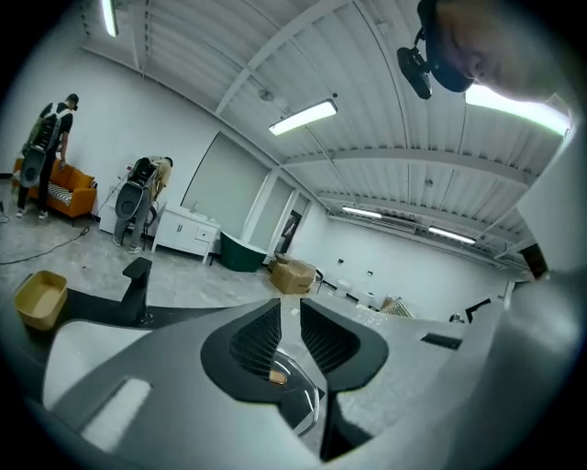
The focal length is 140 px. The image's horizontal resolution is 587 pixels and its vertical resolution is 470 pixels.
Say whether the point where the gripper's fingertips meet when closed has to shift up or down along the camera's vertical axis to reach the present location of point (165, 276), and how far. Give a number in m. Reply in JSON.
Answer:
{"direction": "down", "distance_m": 0.540}

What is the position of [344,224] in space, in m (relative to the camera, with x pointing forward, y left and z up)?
(5.232, -2.082, 0.299)

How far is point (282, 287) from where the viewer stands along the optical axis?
2818mm

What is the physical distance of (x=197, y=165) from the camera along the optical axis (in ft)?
7.657

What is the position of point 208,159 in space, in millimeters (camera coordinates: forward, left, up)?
(2459, 1735, 1529)

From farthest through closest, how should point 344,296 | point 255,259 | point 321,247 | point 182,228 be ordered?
1. point 321,247
2. point 344,296
3. point 255,259
4. point 182,228

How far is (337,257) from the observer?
16.639 ft

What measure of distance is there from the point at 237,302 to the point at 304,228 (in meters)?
3.458

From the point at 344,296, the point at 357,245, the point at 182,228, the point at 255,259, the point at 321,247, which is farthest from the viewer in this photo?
the point at 321,247

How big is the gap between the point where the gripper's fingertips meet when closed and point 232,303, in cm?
198.6

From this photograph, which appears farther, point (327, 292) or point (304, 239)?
point (304, 239)

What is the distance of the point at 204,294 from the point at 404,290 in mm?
5013

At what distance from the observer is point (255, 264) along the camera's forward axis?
310.9 cm

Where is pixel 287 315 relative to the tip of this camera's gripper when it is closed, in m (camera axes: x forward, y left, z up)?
(1.841, 0.068, -1.237)

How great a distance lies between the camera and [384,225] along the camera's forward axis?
4.012 m

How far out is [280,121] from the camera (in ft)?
5.590

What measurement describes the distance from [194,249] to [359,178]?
367.9cm

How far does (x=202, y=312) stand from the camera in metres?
0.421

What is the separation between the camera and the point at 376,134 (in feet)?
5.102

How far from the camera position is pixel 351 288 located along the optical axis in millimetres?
4399

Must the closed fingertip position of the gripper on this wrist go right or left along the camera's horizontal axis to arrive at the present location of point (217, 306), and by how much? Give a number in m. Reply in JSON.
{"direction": "left", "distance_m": 0.917}

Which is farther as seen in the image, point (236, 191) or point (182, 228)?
point (236, 191)

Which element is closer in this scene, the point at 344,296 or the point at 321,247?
the point at 344,296

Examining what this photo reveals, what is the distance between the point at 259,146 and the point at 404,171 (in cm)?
297.2

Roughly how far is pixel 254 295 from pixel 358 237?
4.106 metres

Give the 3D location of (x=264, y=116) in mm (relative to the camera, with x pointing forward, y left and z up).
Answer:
(2048, 483, 2096)

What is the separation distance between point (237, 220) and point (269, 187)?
1203mm
